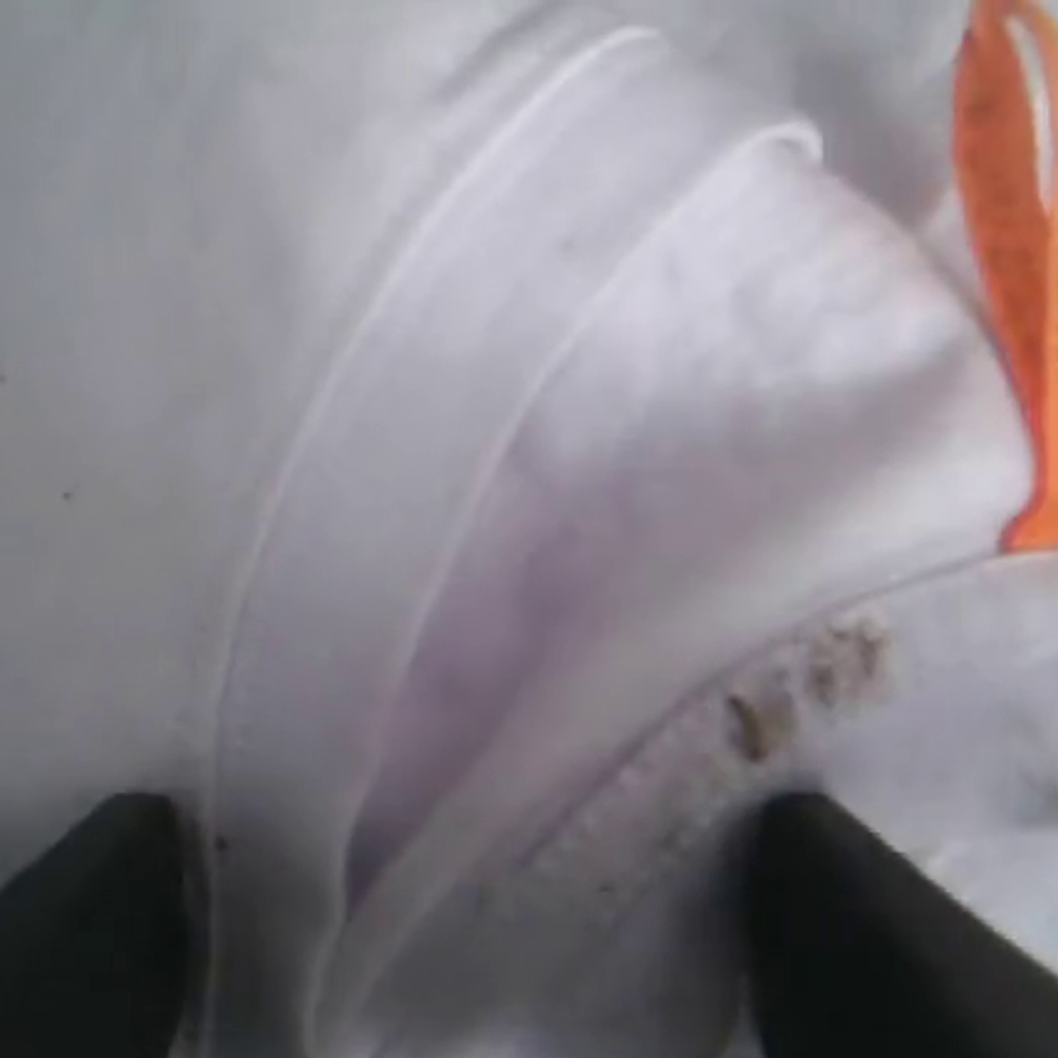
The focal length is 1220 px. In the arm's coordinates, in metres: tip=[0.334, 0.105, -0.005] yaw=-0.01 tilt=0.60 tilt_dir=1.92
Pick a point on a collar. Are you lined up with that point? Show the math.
Collar: at (546, 744)
Spot straight below the gripper: (461, 871)
Gap right in the image: about 0.010 m
Gap up in the image: about 0.011 m
Image right, in the arm's axes = (cos(yaw), sin(yaw)) = (cos(-0.01), sin(-0.01)) = (1.000, -0.010)
Image up, in the arm's axes = (-sin(yaw), cos(yaw)) = (0.010, 1.000)
Move = gap right * image right + gap up * image up = 0.010 * (1.000, -0.010) + 0.011 * (0.010, 1.000) = (0.010, 0.011) m
New position = tip + move = (0.334, 0.105) + (0.010, 0.011) = (0.344, 0.116) m
Distance to move = sqrt(0.010^2 + 0.011^2) = 0.015 m
Lined up (within 0.02 m)? 0.015 < 0.02, so yes
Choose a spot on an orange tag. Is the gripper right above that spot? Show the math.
Orange tag: at (1041, 296)
Spot straight below the gripper: (461, 871)
Gap right in the image: about 0.055 m
Gap up in the image: about 0.053 m
Image right, in the arm's axes = (cos(yaw), sin(yaw)) = (cos(-0.01), sin(-0.01)) = (1.000, -0.010)
Image up, in the arm's axes = (-sin(yaw), cos(yaw)) = (0.010, 1.000)
Move = gap right * image right + gap up * image up = 0.055 * (1.000, -0.010) + 0.053 * (0.010, 1.000) = (0.056, 0.052) m
New position = tip + move = (0.334, 0.105) + (0.056, 0.052) = (0.390, 0.157) m
Distance to move = sqrt(0.056^2 + 0.052^2) = 0.076 m
Lined up (within 0.02 m)? 0.076 >= 0.02, so no
